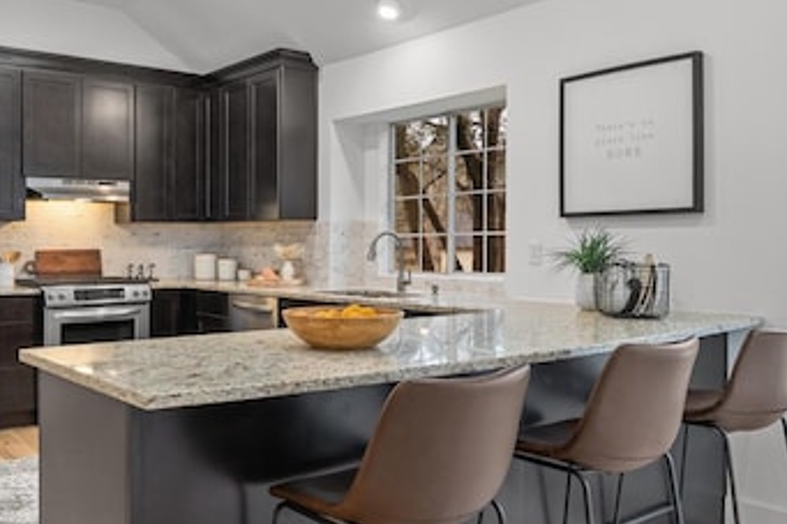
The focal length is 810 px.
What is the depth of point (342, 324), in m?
2.182
